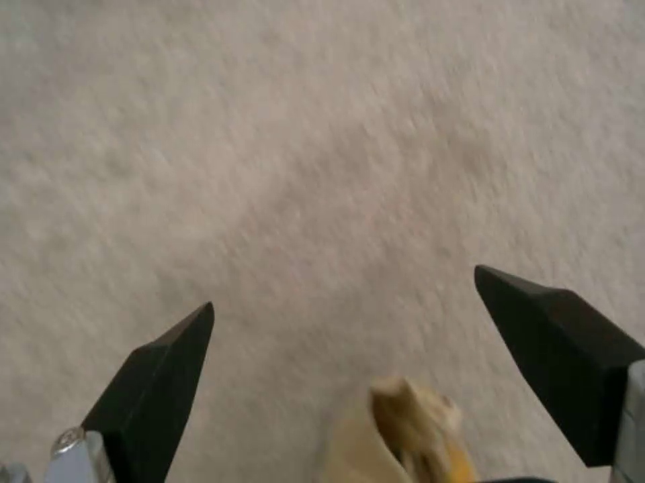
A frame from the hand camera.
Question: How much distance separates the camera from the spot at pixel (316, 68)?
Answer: 24.3 centimetres

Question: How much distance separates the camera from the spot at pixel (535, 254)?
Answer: 21.4 centimetres

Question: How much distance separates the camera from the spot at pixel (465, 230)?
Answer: 21.4 centimetres

